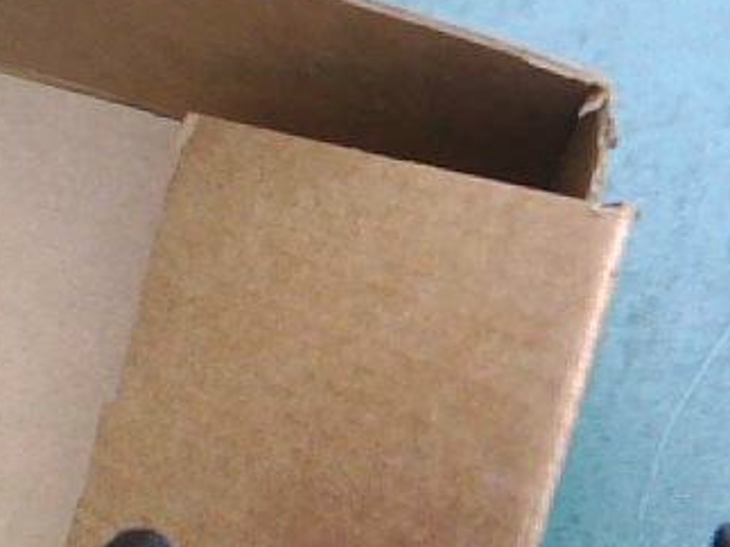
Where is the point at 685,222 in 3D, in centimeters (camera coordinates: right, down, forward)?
(7.6, -1.2, 26.2)

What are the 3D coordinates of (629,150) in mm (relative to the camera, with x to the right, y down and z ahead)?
(63, -29, 263)

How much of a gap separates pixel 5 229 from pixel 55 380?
0.04 metres

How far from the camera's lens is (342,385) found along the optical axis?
174mm

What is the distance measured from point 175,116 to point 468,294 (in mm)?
130

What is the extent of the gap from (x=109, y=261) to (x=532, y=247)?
0.474ft

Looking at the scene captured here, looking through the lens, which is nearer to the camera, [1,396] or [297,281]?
[297,281]

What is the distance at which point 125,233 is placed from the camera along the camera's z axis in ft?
0.90

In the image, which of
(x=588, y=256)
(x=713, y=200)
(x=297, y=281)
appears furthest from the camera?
(x=713, y=200)

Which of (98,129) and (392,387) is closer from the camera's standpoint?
(392,387)

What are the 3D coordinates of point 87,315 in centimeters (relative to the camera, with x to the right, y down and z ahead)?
(-6.7, 1.0, 27.3)

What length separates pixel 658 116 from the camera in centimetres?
26.3

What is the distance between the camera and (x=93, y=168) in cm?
27.4

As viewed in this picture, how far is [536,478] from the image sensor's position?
14.9 centimetres

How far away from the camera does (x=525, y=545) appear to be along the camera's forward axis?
14.9 centimetres

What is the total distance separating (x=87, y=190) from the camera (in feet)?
0.90

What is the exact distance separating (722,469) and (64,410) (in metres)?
0.16

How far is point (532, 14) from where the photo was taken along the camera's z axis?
0.871 feet

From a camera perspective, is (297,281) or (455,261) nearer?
(455,261)

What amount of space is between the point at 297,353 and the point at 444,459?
35 millimetres

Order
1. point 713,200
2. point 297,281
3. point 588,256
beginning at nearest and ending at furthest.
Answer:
1. point 588,256
2. point 297,281
3. point 713,200

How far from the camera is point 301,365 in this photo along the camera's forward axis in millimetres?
181
